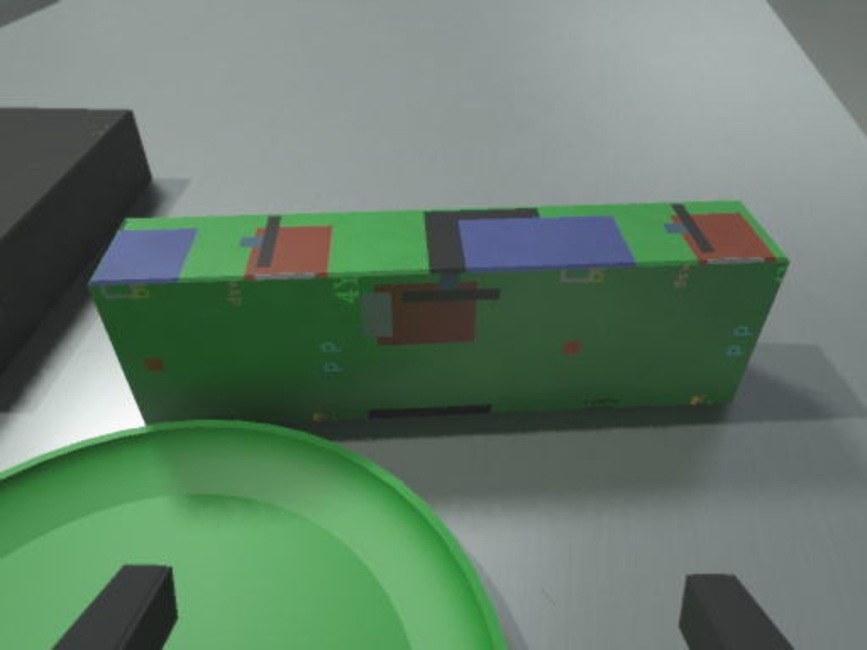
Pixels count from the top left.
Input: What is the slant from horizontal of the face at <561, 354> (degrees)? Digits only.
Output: 90
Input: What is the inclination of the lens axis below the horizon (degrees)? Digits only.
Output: 40
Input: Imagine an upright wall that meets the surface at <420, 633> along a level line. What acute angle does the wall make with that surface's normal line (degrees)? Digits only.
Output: 18
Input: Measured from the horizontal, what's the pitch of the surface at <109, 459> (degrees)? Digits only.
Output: 32
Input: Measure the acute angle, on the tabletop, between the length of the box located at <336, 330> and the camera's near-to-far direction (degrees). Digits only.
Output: 87
